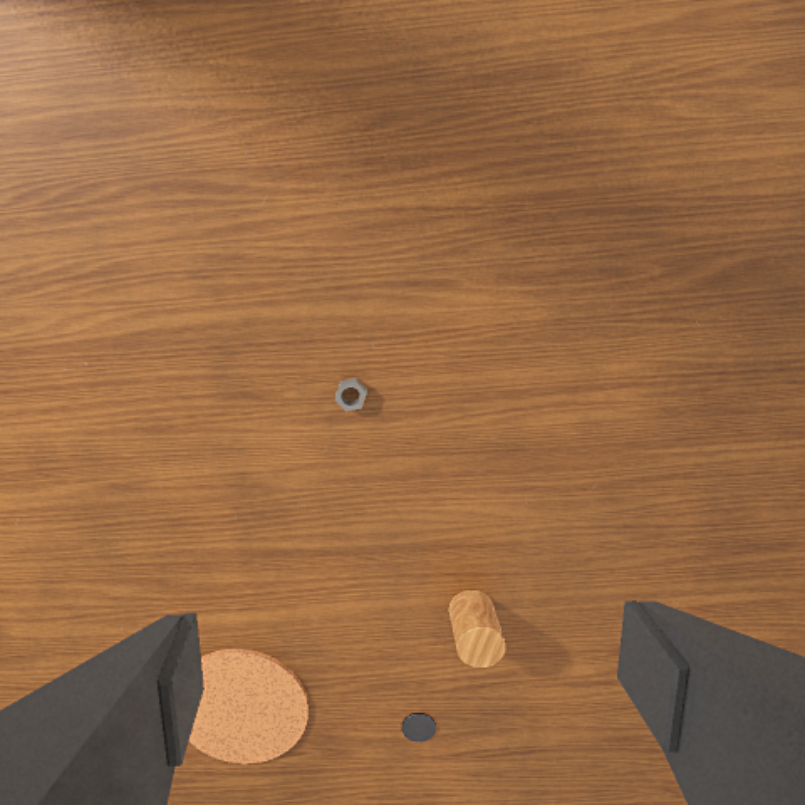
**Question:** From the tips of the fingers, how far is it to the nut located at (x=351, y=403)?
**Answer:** 25.6 cm

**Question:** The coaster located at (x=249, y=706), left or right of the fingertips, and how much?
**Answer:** 7.3 cm to the left

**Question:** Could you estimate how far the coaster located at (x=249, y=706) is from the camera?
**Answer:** 42.1 cm

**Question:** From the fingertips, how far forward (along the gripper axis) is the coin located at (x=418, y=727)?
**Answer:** 26.3 cm

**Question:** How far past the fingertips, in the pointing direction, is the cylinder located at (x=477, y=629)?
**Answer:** 22.2 cm

